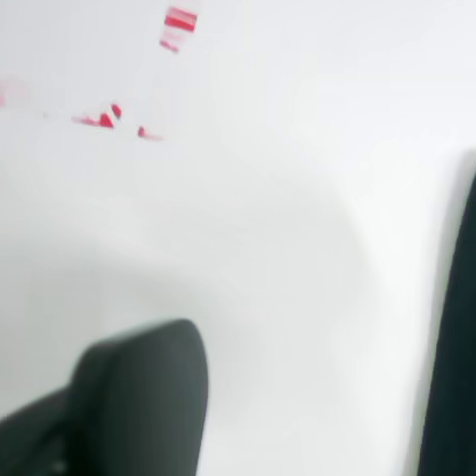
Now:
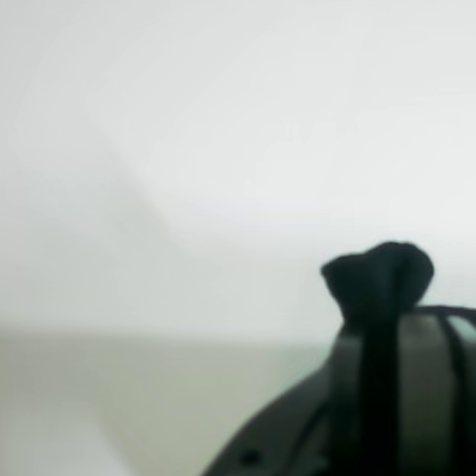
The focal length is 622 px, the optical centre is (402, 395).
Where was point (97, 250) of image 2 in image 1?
out of view
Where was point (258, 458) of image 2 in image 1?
on the gripper
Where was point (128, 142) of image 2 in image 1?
out of view
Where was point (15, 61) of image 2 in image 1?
out of view
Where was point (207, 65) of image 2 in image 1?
out of view
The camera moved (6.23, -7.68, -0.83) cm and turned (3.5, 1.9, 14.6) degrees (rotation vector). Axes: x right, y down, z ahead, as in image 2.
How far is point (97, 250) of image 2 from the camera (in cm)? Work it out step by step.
Match in image 1: out of view, so can't triangulate
Depth by eye ≈ 20.8 cm
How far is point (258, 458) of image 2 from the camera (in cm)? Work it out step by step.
Match in image 1: it moves with the camera, so can't triangulate
Depth by eye ≈ 9.0 cm
